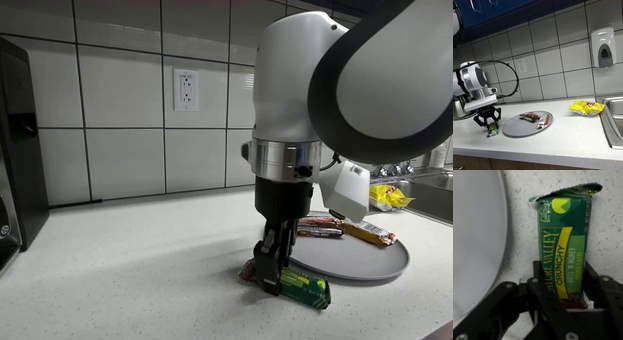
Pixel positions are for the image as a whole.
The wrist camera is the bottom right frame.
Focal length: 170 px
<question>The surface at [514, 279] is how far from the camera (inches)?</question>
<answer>Its depth is about 7.1 inches.</answer>
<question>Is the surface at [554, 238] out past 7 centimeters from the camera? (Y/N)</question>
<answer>Y</answer>
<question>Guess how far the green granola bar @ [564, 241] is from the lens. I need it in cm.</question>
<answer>13.5 centimeters or so.</answer>
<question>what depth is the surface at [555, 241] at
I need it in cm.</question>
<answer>13.6 centimeters from the camera.</answer>
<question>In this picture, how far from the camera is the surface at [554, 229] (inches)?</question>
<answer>The surface at [554, 229] sits about 5.2 inches away.</answer>
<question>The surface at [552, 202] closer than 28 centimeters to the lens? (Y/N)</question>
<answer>Y</answer>
